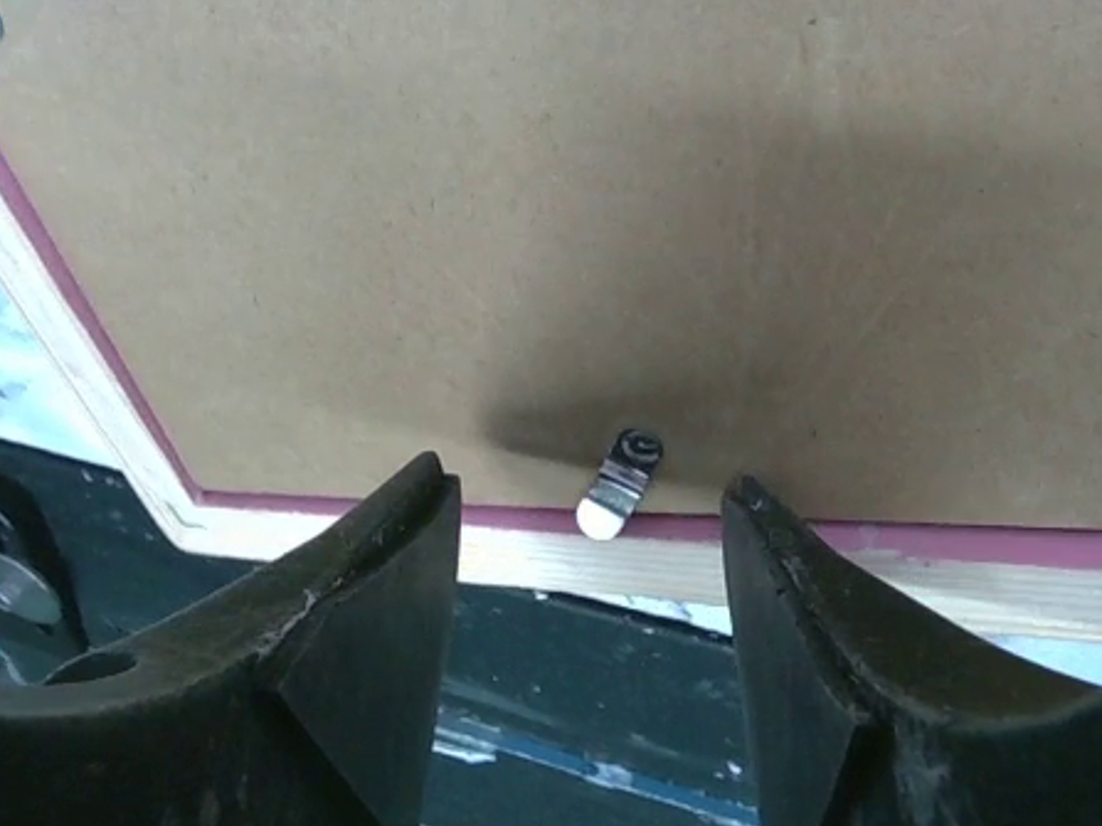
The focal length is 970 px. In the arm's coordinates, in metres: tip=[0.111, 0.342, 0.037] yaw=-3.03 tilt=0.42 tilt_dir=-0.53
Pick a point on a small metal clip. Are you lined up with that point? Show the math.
Small metal clip: at (627, 469)
Spot straight below the gripper: (625, 438)
Gap right in the picture ≈ 0.000 m
Gap up in the picture ≈ -0.007 m
Picture right, in the arm's axes = (cos(yaw), sin(yaw)) = (cos(-3.03), sin(-3.03)) = (-0.994, -0.111)
Picture up, in the arm's axes = (-sin(yaw), cos(yaw)) = (0.111, -0.994)
Move = gap right · picture right + gap up · picture up = 0.000 · (-0.994, -0.111) + (-0.007) · (0.111, -0.994) = (-0.001, 0.007) m
Goal = tip + move = (0.111, 0.342) + (-0.001, 0.007) = (0.110, 0.349) m
Length of the move = √((-0.001)² + 0.007²) = 0.007 m
Lined up (within 0.02 m)? 0.007 < 0.02, so yes
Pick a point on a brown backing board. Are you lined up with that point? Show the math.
Brown backing board: at (923, 149)
Spot straight below the gripper: (625, 438)
Gap right in the picture ≈ 0.039 m
Gap up in the picture ≈ 0.056 m
Picture right, in the arm's axes = (cos(yaw), sin(yaw)) = (cos(-3.03), sin(-3.03)) = (-0.994, -0.111)
Picture up, in the arm's axes = (-sin(yaw), cos(yaw)) = (0.111, -0.994)
Move = gap right · picture right + gap up · picture up = 0.039 · (-0.994, -0.111) + 0.056 · (0.111, -0.994) = (-0.033, -0.060) m
Goal = tip + move = (0.111, 0.342) + (-0.033, -0.060) = (0.078, 0.282) m
Length of the move = √((-0.033)² + (-0.060)²) = 0.068 m
Lined up (within 0.02 m)? 0.068 ≥ 0.02, so no
